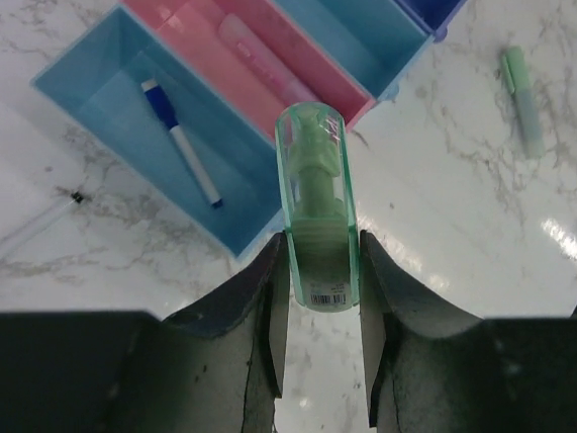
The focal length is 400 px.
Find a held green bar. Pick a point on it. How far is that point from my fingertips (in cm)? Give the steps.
Where the fingertips would meet: pixel (324, 241), depth ≈ 14.9 cm
Held green bar: pixel (315, 179), depth ≈ 12.9 cm
Forward = object depth − fingertip depth = 12.9 − 14.9 = -2.0 cm
Right of the fingertips ≈ -0.3 cm
Down from the fingertips ≈ -2.3 cm
Distance = √(forward² + right² + down²) = √((-2.0)² + (-0.3)² + (-2.3)²) = 3.1 cm
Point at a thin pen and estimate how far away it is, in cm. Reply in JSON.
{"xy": [53, 215], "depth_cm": 29.2}
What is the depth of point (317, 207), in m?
0.131
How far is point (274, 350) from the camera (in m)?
0.092
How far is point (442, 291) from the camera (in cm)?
38.1
